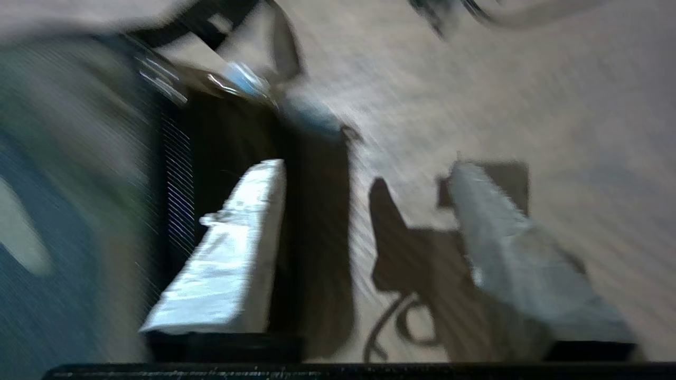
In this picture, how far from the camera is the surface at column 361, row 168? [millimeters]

281 mm

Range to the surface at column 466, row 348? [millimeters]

266 mm

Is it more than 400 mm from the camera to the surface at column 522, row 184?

no

